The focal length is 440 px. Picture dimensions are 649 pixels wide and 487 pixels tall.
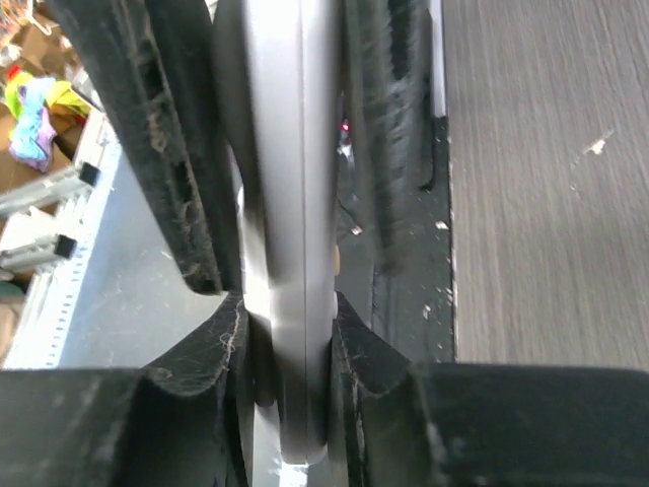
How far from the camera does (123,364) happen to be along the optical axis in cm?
45.5

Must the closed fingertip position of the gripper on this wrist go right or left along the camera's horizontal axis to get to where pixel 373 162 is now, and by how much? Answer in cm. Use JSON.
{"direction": "right", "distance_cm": 1.7}

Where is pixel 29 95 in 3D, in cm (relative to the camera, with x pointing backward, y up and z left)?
(-229.5, 80.5, 160.6)

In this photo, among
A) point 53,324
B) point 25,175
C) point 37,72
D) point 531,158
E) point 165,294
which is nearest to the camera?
point 531,158

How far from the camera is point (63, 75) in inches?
105.25

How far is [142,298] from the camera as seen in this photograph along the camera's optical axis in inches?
18.86

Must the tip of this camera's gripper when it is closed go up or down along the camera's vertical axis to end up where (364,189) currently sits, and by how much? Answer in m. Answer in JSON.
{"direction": "up", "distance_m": 0.025}

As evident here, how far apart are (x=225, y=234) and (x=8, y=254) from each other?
2.387ft

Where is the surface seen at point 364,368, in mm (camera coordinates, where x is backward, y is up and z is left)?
(-79, -22, -7)

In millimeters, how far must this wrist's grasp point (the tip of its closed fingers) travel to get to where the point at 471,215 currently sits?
223

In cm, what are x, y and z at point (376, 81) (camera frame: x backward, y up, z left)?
(-5.7, 2.1, -0.7)

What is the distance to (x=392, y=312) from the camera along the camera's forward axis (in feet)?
1.090

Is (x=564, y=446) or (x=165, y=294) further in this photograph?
(x=165, y=294)

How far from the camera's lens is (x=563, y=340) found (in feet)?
0.897

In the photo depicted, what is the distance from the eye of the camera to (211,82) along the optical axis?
0.212 ft

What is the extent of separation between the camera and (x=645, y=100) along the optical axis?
0.998ft

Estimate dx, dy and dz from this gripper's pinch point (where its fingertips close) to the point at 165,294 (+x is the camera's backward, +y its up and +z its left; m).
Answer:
(-0.314, -0.038, 0.160)

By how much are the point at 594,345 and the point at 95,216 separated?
0.588m

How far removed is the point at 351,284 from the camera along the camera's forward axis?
1.165ft

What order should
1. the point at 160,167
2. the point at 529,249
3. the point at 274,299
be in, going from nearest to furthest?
the point at 160,167 → the point at 274,299 → the point at 529,249

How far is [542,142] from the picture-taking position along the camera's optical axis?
0.328m

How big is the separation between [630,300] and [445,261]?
11.3 centimetres

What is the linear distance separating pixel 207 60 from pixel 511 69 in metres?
0.364

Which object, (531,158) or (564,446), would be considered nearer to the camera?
(564,446)

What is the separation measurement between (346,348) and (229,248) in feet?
0.118

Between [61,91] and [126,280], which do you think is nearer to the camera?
[126,280]

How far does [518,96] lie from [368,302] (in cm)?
20.1
